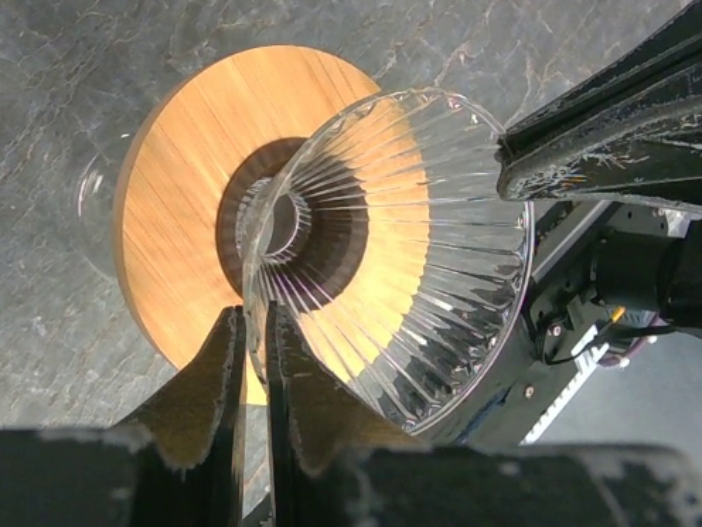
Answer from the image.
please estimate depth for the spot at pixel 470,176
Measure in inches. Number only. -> 7.8
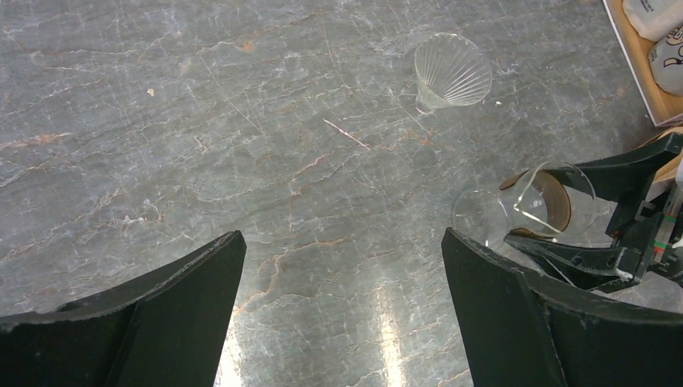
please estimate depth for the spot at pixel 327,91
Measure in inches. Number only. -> 17.5
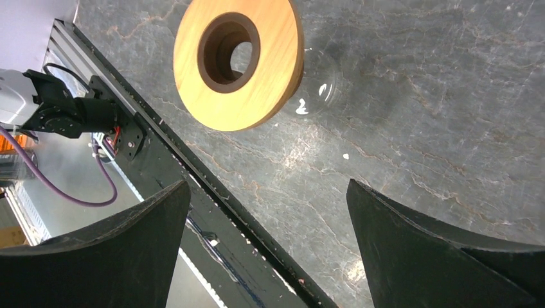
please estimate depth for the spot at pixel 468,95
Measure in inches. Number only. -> 10.1
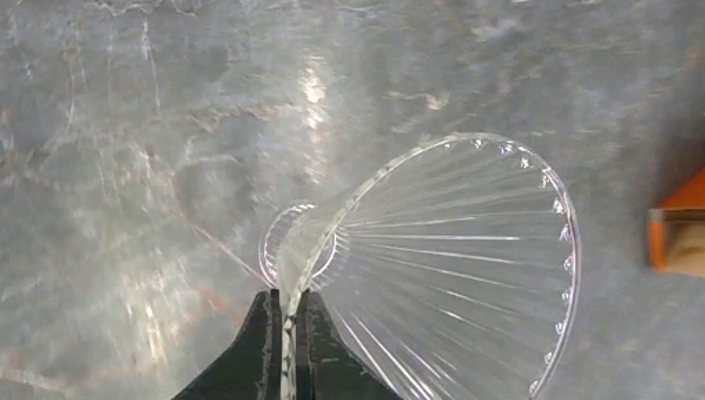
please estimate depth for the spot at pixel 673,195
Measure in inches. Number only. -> 18.2
